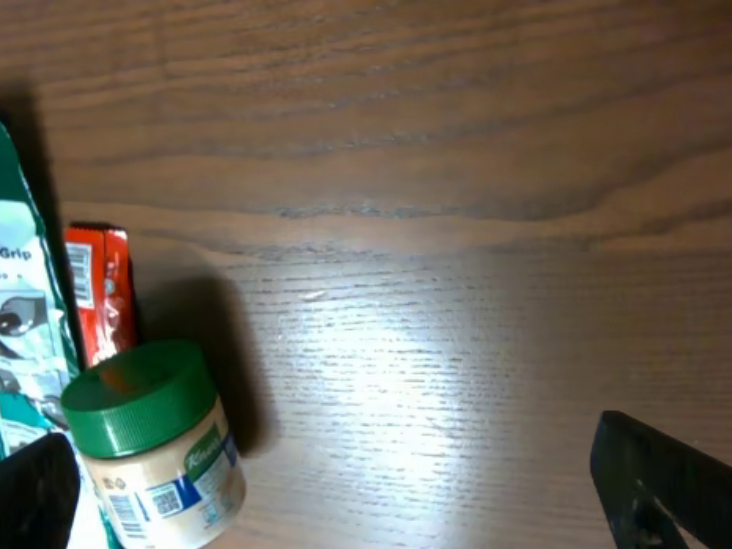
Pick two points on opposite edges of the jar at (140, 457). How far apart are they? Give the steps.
Actual size: about 6.1 cm
Opposite edges: (92, 476), (227, 426)
Apparent size = sqrt((227 - 92)^2 + (476 - 426)^2) = 144 px
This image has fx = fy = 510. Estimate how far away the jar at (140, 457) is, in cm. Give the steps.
Depth = focal length * actual size / apparent size = 510 * 6.1 / 144 = 21.6 cm
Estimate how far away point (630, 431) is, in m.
0.08
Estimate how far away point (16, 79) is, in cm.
23.4
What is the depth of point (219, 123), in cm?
21.6
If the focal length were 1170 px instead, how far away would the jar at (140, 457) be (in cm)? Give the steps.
Depth = focal length * actual size / apparent size = 1170 * 6.1 / 144 = 49.6 cm
